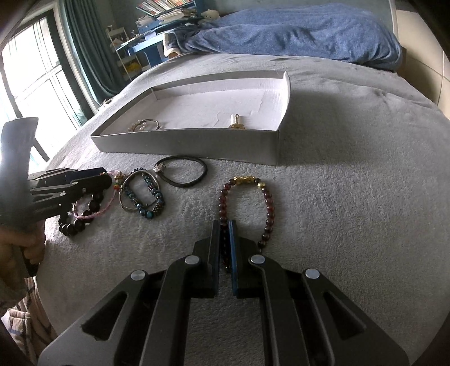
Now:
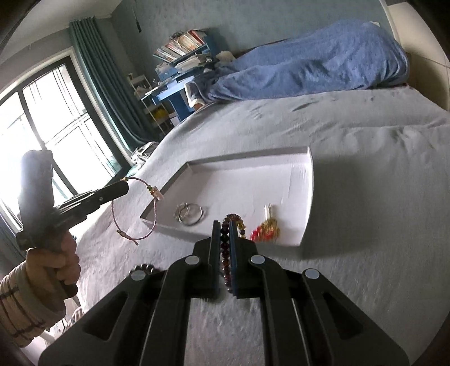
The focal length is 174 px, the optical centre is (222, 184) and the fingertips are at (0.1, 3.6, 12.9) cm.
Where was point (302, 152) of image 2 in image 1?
[277, 77]
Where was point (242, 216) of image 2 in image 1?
[203, 125]
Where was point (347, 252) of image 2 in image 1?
[335, 163]
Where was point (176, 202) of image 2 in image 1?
[132, 122]
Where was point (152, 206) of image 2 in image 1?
[105, 126]
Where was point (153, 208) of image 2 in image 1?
[106, 129]
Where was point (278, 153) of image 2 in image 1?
[251, 76]
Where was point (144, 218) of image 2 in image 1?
[95, 135]
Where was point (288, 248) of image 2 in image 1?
[260, 139]
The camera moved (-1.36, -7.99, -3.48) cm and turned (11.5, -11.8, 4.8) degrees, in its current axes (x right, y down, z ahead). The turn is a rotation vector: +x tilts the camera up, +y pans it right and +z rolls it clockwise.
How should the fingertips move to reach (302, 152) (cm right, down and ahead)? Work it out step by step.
Match in image 1: (277, 77)
Lens distortion: too large to triangulate
Depth by eye ~ 27.9 cm
Right of the camera ~ 14.0 cm
Down from the camera ~ -5.7 cm
Offset = (right, down, depth) - fingertips = (14.0, -5.7, 27.9) - (0.1, 3.6, 12.9) = (13.9, -9.3, 15.0) cm
Between the fingers? no
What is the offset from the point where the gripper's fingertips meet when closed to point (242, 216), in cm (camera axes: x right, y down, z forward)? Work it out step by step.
Match in image 1: (203, 125)
Lens distortion: small
With the camera's turn undone = (203, 125) rotated by (-11.5, 11.8, -4.8) degrees = (236, 162)
Shift in y = 162 - 216 = -54 px
Pixels from centre = 162 - 184 = -22 px
Depth = (focal length * move down - pixels from centre * move ahead) / shift = (174 * (-7.99) - (-22) * (-3.48)) / (-54) = (-1390.26 - 76.56) / (-54) = -1466.82 / (-54) = 27.2 cm
Right of the camera = (x - centre x) * depth / focal length = (242 - 222) * 27.2 / 174 = 3.1 cm
Down from the camera = (y - centre y) * depth / focal length = (216 - 184) * 27.2 / 174 = 5.0 cm
Offset = (right, down, depth) - fingertips = (3.1, 5.0, 27.2) - (0.1, 3.6, 12.9) = (3.0, 1.4, 14.3) cm
Between the fingers? no
